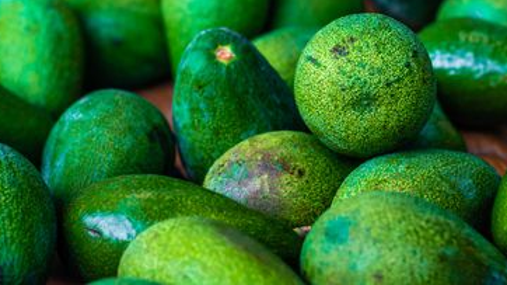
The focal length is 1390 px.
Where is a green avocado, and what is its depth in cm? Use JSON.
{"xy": [146, 208], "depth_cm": 71.8}
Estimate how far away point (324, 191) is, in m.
0.746
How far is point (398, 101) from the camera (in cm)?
72.0
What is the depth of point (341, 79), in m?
0.719
